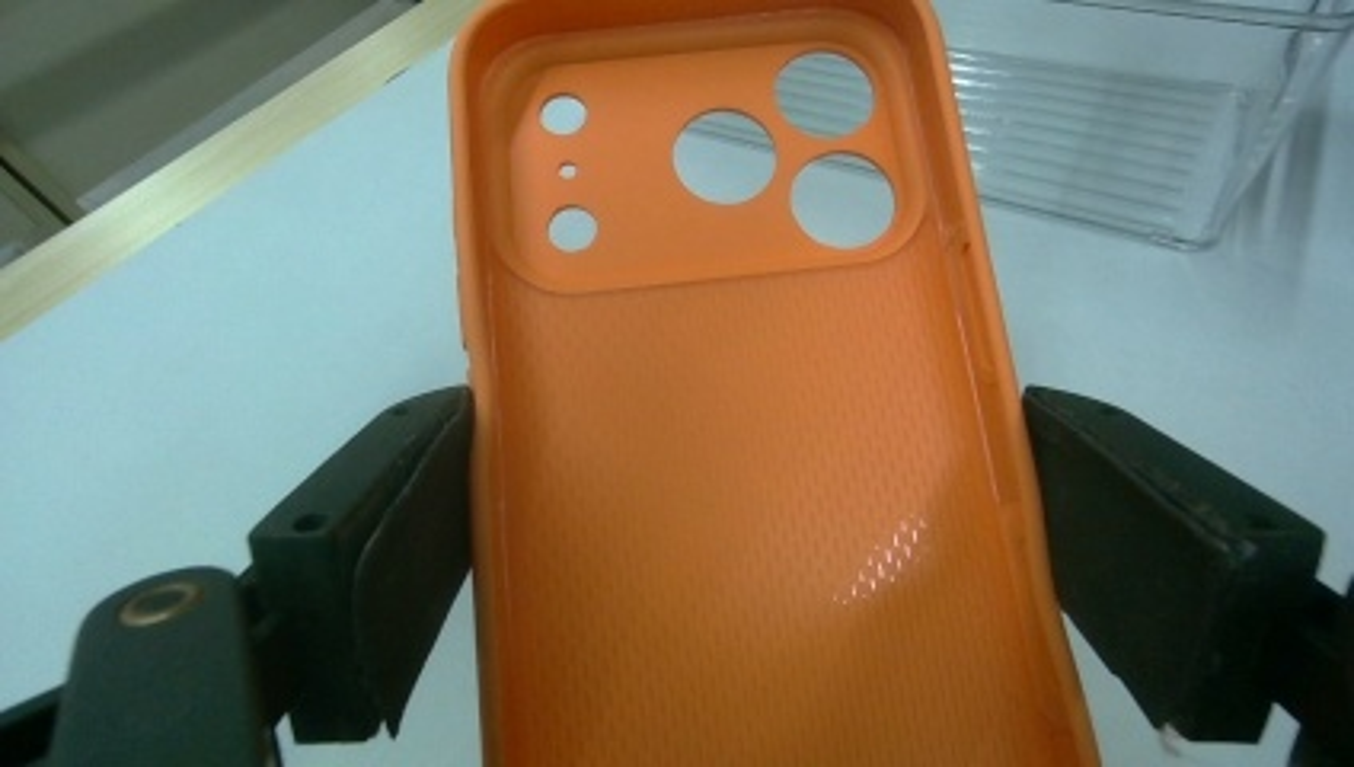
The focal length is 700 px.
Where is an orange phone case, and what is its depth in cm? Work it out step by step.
Position in the image: (764, 589)
Edges: (478, 398), (1011, 371)
Span in pixels = √((1011 − 478)² + (398 − 371)²) = 534 px
True span ≈ 6.7 cm
Distance from the camera = focal length × true span ÷ span in pixels = 700 × 6.7 ÷ 534 = 8.8 cm
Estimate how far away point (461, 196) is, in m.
0.09
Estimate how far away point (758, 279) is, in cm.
9.7
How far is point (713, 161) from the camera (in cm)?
28.0
